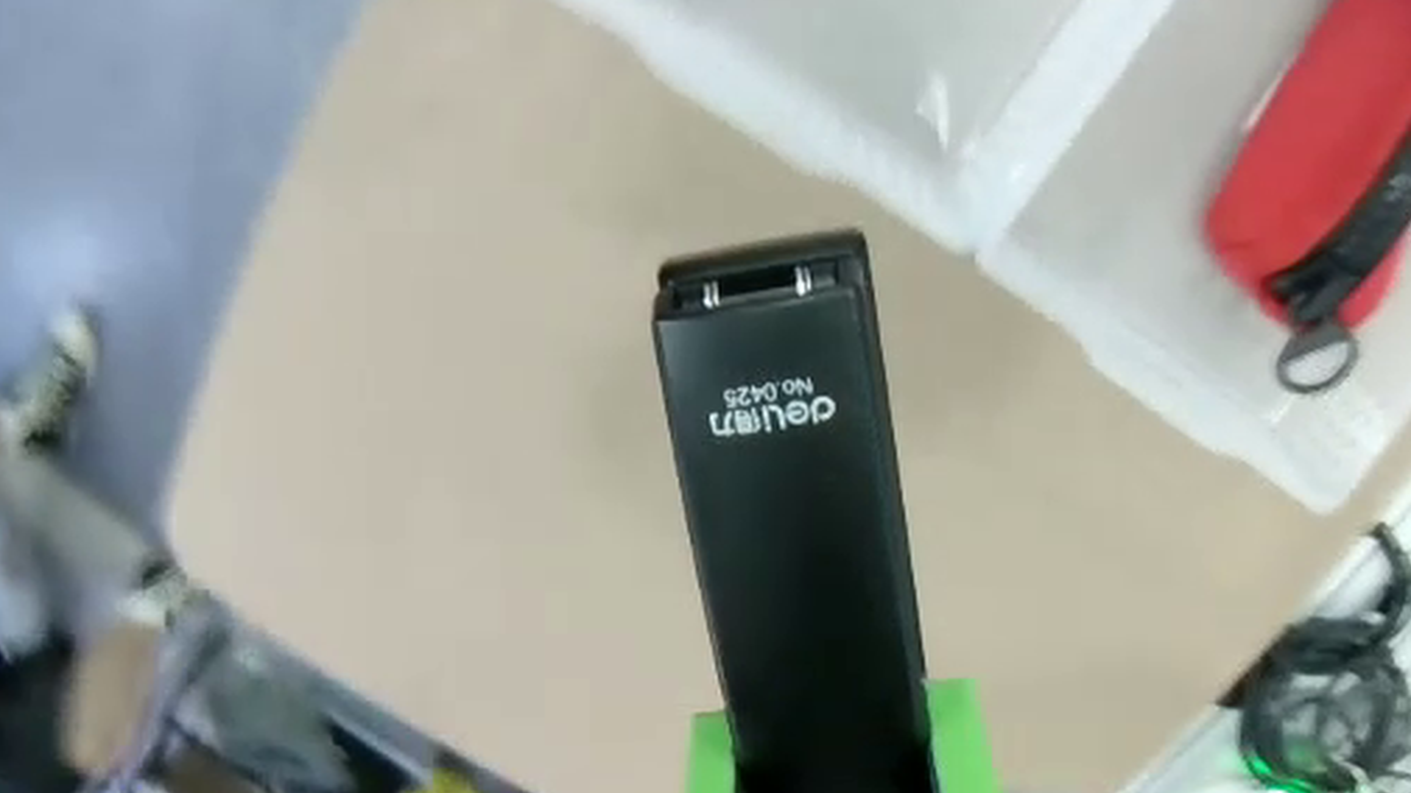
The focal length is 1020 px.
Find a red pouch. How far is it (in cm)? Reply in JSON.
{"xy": [1373, 96], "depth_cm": 35.9}
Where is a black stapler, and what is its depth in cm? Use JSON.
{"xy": [792, 571], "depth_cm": 13.2}
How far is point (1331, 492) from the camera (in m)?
0.437
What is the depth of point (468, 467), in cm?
52.2
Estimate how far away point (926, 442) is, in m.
0.510
